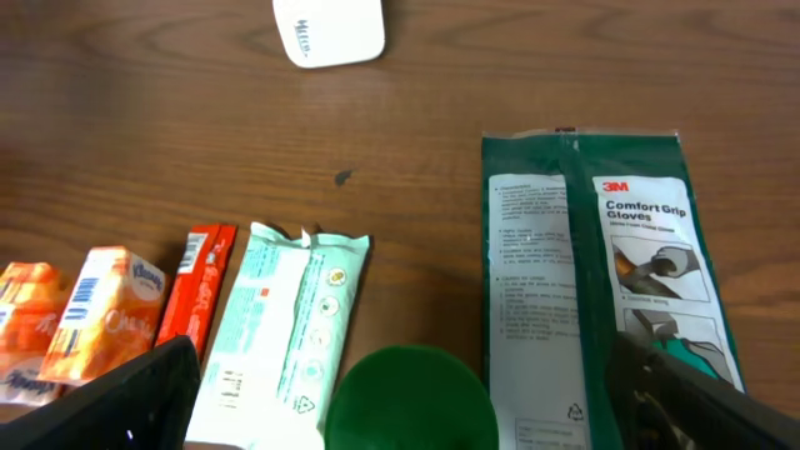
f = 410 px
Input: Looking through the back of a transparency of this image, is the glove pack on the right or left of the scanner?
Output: left
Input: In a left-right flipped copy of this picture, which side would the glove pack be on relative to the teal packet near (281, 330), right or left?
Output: left
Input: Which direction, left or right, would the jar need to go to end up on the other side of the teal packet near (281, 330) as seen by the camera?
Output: left
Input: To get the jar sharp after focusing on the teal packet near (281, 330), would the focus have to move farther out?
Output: no
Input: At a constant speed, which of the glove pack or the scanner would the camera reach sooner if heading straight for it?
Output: the glove pack
